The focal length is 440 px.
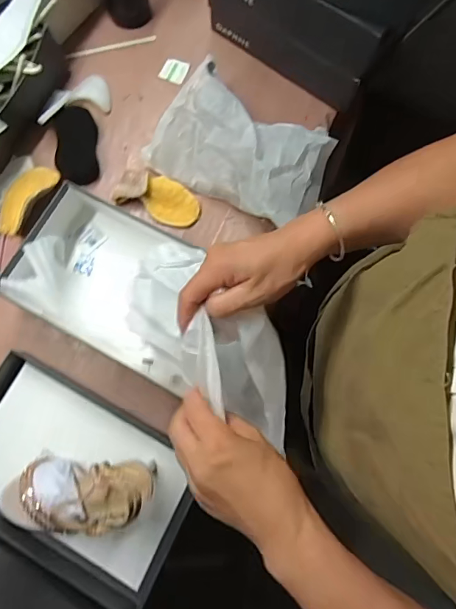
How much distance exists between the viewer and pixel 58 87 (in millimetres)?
701

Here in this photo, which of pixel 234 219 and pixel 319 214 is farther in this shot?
pixel 234 219

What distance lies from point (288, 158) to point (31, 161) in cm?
41.6

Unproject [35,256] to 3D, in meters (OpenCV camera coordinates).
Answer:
(-0.258, -0.071, 0.579)

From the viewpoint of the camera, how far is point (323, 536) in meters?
0.36

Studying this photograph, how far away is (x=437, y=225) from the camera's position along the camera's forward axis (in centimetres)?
29.8

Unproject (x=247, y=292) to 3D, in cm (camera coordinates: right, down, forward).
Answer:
(1.5, -1.6, 36.9)

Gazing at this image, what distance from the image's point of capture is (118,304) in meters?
0.67

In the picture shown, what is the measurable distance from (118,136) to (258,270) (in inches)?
18.33

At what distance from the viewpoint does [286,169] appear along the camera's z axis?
0.59 m

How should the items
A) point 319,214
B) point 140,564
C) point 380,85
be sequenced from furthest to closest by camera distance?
point 380,85 → point 140,564 → point 319,214

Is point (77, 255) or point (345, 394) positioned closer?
point (345, 394)

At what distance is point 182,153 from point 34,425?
0.44 meters

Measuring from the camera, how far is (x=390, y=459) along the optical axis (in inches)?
12.83

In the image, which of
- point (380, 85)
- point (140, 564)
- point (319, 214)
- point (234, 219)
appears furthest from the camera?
point (380, 85)

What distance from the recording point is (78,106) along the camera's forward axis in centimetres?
66.5

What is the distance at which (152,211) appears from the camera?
66.4cm

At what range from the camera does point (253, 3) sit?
0.60 metres

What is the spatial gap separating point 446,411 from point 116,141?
621 millimetres

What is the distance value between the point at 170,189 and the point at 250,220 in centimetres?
13.2

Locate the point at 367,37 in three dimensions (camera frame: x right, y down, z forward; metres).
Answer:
(0.186, -0.359, 0.535)

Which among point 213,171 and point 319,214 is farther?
point 213,171

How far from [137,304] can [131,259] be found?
0.17 metres
